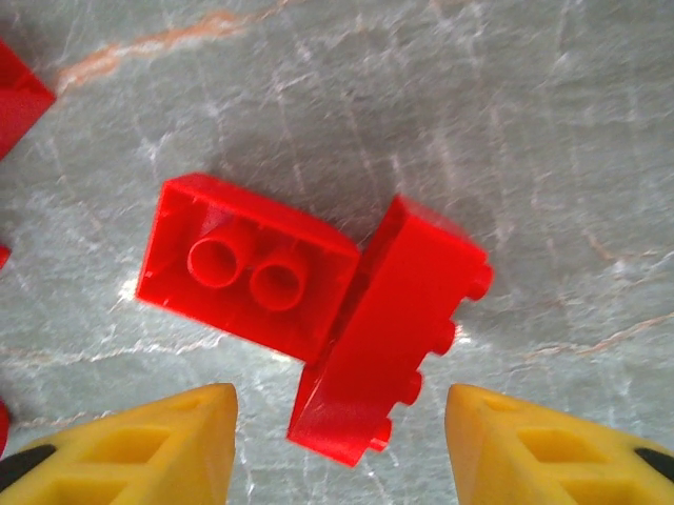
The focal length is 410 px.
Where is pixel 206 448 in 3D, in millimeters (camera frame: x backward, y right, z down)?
(-73, -24, 36)

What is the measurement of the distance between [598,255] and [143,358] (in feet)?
0.46

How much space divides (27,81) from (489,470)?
0.14 m

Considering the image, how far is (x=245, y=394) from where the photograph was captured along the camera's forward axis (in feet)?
0.44

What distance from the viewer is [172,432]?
0.07 metres

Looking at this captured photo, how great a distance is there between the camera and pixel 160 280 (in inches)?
4.09

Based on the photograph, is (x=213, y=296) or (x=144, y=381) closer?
(x=213, y=296)

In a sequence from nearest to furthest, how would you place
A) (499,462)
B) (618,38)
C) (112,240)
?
(499,462)
(618,38)
(112,240)

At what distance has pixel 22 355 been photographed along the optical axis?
0.440 ft

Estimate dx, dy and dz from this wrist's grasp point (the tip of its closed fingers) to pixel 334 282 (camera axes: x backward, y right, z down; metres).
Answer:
(-0.006, -0.002, -0.027)

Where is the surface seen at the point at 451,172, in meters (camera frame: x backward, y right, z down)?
(-0.111, 0.030, -0.021)

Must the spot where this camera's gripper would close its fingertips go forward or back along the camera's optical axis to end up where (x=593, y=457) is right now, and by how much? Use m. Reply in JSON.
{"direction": "back", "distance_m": 0.029}

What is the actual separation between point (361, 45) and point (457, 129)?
0.107ft

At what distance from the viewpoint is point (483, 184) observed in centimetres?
11.2

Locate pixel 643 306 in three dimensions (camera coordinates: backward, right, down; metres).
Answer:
(-0.119, 0.088, 0.017)

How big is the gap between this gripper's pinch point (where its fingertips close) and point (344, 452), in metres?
0.03

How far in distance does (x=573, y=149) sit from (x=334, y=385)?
0.09m

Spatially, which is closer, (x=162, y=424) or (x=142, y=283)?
(x=162, y=424)

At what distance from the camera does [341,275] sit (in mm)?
97

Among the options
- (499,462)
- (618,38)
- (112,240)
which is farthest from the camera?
(112,240)

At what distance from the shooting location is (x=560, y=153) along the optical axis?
4.27 inches

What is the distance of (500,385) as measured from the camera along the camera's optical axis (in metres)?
0.13

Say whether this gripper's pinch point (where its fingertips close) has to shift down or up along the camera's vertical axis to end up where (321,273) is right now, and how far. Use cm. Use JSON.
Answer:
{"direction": "up", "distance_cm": 2.9}

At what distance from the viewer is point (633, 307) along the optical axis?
0.12m

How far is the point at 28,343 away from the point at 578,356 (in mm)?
174

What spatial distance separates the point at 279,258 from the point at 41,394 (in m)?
0.11

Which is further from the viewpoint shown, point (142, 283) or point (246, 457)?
point (246, 457)
